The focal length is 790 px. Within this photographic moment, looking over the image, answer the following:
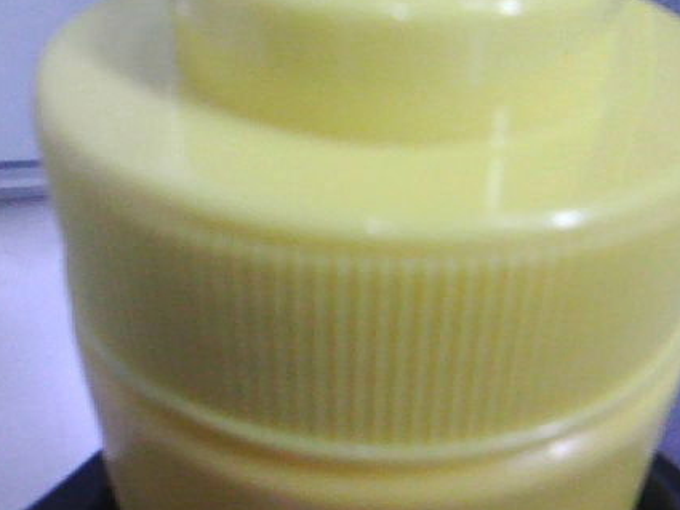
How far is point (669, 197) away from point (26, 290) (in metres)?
0.203

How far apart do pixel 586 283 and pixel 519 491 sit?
1.9 centimetres

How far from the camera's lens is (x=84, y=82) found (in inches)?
2.67

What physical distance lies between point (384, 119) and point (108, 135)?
0.021 m

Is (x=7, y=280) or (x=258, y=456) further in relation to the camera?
(x=7, y=280)

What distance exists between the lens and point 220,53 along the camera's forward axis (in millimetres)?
63

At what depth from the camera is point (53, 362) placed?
0.768ft

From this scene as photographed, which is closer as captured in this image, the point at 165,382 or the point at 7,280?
the point at 165,382

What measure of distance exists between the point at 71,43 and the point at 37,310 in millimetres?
173

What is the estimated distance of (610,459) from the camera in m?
0.070

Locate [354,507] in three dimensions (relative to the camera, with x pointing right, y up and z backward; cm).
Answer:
(0.1, -2.0, -6.1)

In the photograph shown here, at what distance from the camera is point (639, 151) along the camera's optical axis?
6.3cm

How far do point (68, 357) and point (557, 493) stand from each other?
198mm

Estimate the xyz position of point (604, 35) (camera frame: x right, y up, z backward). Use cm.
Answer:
(2.3, 1.9, -7.0)

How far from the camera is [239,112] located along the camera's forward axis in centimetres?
6.3

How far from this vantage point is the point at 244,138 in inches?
2.35

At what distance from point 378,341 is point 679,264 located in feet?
0.096

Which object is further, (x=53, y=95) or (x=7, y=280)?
(x=7, y=280)

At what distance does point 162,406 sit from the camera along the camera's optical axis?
0.212ft

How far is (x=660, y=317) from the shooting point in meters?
0.068

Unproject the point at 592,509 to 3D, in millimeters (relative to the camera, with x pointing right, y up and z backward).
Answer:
(23, -23, -72)
